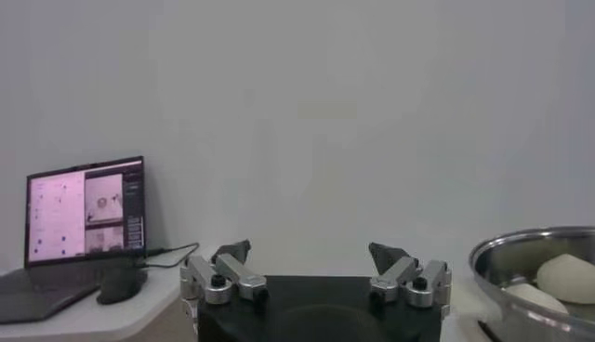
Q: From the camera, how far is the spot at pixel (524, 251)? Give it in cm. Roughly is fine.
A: 49
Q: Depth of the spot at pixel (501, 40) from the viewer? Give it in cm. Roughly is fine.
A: 62
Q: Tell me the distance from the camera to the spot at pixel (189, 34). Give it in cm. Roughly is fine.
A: 73
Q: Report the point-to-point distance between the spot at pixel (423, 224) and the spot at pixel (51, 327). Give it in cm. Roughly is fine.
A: 69
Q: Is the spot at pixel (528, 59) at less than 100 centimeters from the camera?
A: Yes
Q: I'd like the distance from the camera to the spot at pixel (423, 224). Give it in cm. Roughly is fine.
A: 67
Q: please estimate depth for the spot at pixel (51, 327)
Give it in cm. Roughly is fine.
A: 45
